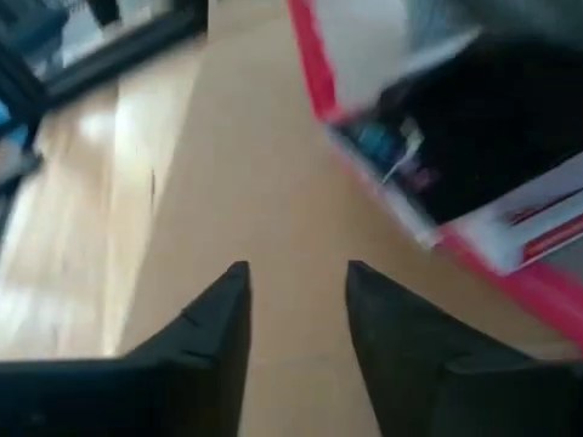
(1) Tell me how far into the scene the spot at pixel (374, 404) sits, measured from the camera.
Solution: It's 9.2 centimeters away.
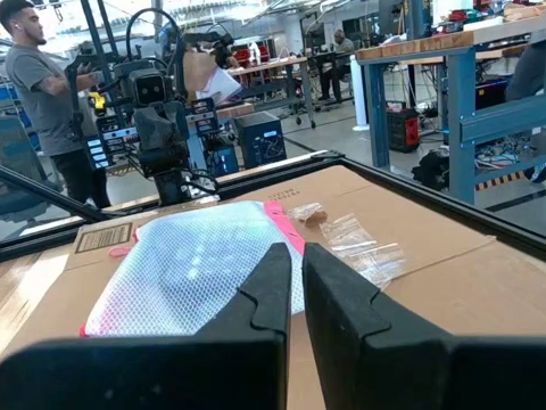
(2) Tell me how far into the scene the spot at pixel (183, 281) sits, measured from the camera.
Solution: It's 36.3 centimeters away.
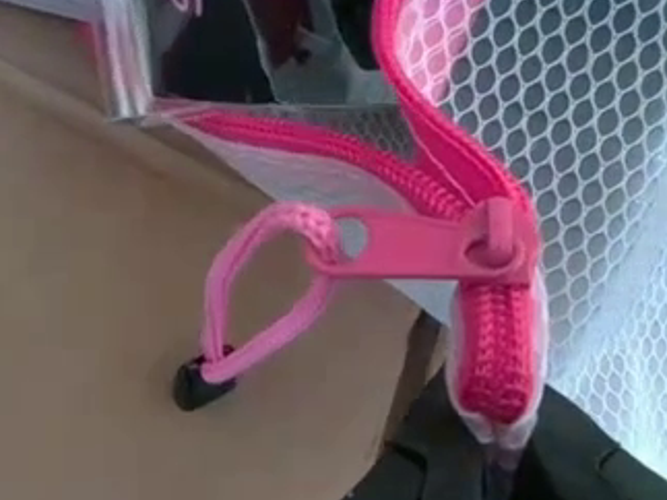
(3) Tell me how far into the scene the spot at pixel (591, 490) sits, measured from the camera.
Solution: It's 6.3 centimeters away.
